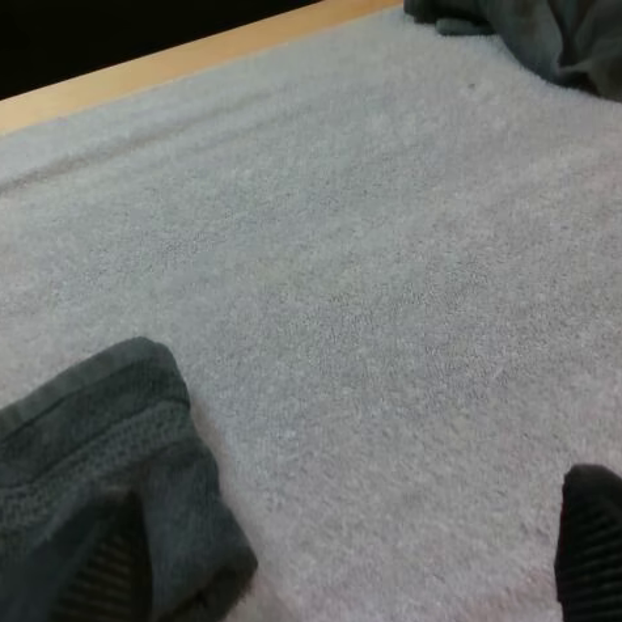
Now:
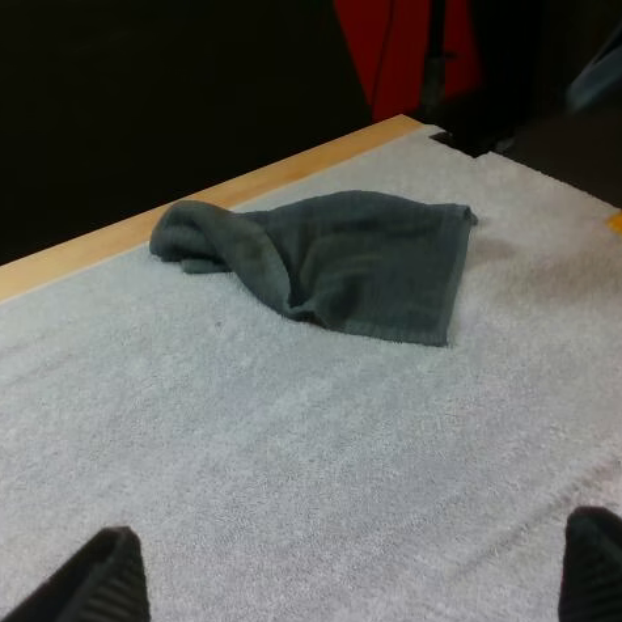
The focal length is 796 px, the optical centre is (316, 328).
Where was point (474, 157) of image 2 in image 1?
out of view
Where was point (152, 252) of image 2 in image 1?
[406, 11]
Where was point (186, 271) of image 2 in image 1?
[441, 33]
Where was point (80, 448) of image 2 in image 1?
[312, 192]
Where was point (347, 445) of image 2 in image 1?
[611, 216]
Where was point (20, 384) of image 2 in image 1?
[259, 129]
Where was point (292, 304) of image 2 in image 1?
[563, 63]
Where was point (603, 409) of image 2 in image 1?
out of view
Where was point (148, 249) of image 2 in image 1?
[402, 9]
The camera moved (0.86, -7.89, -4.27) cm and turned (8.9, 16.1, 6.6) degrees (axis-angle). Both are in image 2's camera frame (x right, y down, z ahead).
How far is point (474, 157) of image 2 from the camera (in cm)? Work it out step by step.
Match in image 1: out of view, so can't triangulate
Depth by eye ≈ 86.4 cm
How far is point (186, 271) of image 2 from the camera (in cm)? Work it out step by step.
Match in image 1: (441, 33)
Lens distortion: small
With the camera's turn undone = (441, 33) rotated by (-8.9, -16.1, -6.6) degrees = (189, 168)
Shift in y = 168 − 271 = -103 px
Pixels from centre = 168 − 328 = -160 px
Depth = (focal length × move down − pixels from centre × move ahead) ÷ shift = (796 × (-7.89) − (-160) × (-4.27)) ÷ (-103) = (-6280.44 − 683.2) ÷ (-103) = -6963.64 ÷ (-103) = 67.6 cm
